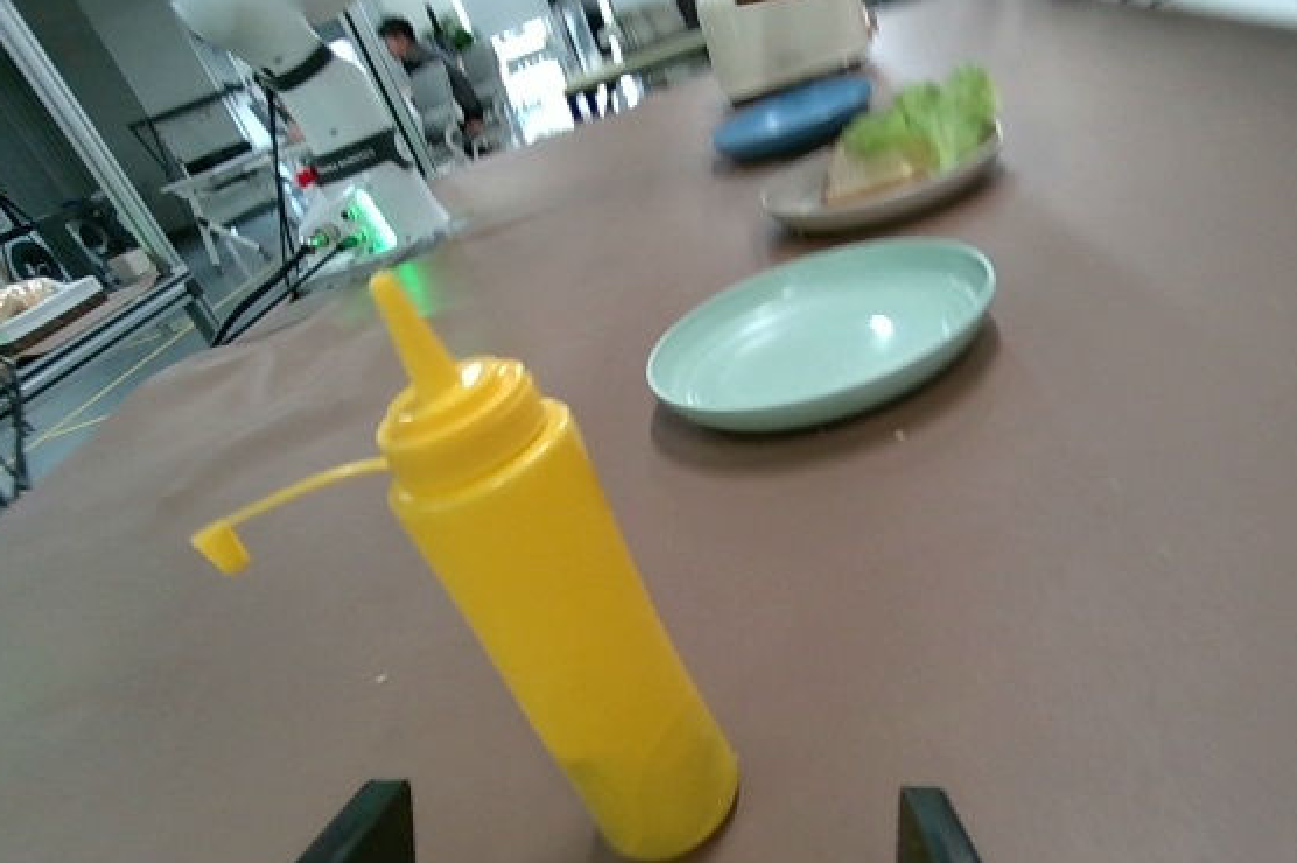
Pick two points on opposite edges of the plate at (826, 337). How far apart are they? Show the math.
Physical size ~ 19.0 cm
Edges: (657, 393), (995, 280)
Size in the image = sqrt((995 - 657)**2 + (393 - 280)**2) = 356 px
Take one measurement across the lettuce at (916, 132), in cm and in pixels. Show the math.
Physical size ~ 10.7 cm
Edges: (870, 156), (995, 93)
Size in the image = sqrt((995 - 870)**2 + (156 - 93)**2) = 140 px
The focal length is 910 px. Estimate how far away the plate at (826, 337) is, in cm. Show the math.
Distance from the camera = focal length * physical size / size in the image = 910 * 19.0 / 356 = 48.6 cm
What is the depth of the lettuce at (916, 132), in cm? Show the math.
Distance from the camera = focal length * physical size / size in the image = 910 * 10.7 / 140 = 69.5 cm
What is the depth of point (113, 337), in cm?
177.8
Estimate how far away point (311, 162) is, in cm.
114.8
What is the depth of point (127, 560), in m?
0.606
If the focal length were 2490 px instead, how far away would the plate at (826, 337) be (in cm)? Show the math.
Distance from the camera = focal length * physical size / size in the image = 2490 * 19.0 / 356 = 132.9 cm
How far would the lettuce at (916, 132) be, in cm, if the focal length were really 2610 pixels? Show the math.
Distance from the camera = focal length * physical size / size in the image = 2610 * 10.7 / 140 = 199.5 cm
